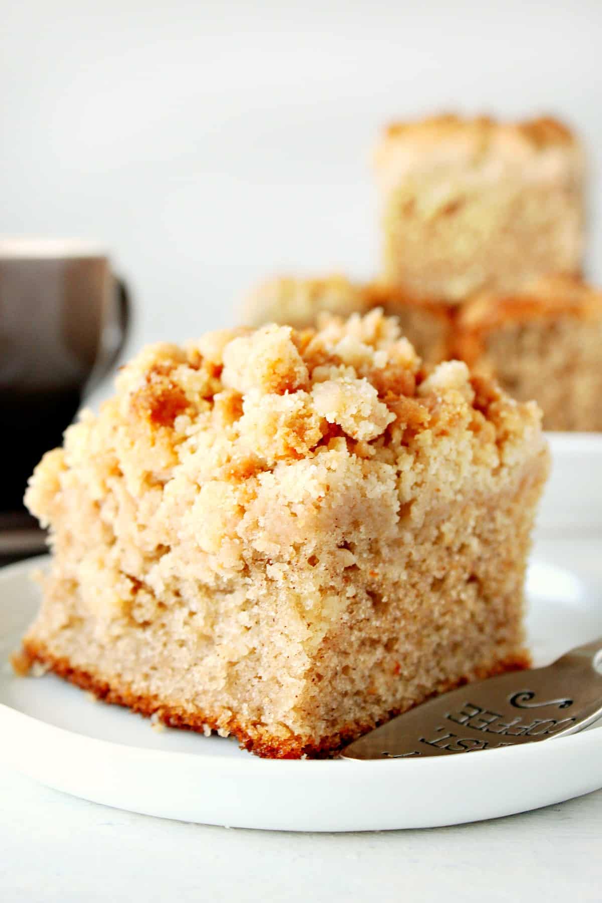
Question: Quick one: is the cinnamon speckled cake @ (288, 535) under 2 inches wide? True or false?
Answer: False.

Question: From end to end, how long is the crumb topping @ (272, 458)?
Answer: 3.2 inches.

Question: whats closer to the camera the crumb topping @ (272, 458) or the mug handle @ (121, 339)
Answer: The crumb topping.

Question: What's the spatial distance between the cinnamon speckled cake @ (288, 535) and the crumb topping @ (272, 458)?
Answer: 0.5 inches.

